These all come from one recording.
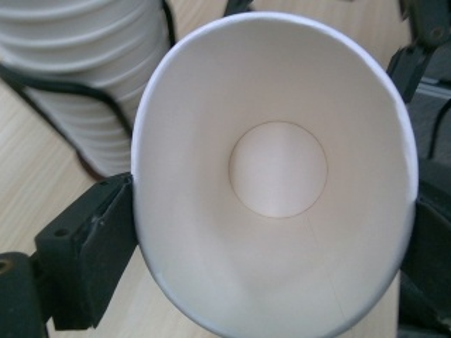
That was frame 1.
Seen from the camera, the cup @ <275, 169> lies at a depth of 5.1 inches.
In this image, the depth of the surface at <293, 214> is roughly 4.9 inches.
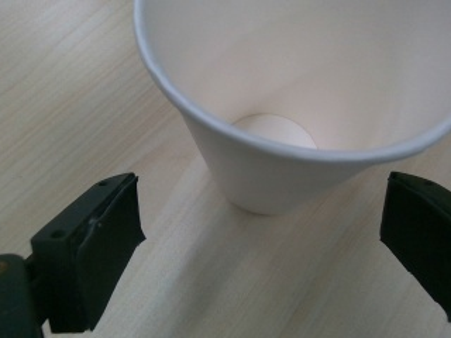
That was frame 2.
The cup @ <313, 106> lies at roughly 6.3 inches from the camera.
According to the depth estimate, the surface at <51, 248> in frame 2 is 2.4 inches from the camera.
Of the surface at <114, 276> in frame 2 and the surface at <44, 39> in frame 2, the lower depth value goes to the surface at <114, 276> in frame 2.
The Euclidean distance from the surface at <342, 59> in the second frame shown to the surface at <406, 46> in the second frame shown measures 1.2 inches.
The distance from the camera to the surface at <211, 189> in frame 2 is 6.8 inches.
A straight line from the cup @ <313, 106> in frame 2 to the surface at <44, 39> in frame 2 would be 7.4 inches long.
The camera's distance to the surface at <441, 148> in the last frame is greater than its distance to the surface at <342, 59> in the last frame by 2.0 inches.
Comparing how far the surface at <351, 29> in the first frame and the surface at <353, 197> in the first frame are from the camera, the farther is the surface at <351, 29> in the first frame.
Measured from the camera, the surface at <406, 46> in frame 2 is 4.0 inches away.
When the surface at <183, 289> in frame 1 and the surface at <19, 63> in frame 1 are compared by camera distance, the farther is the surface at <19, 63> in frame 1.
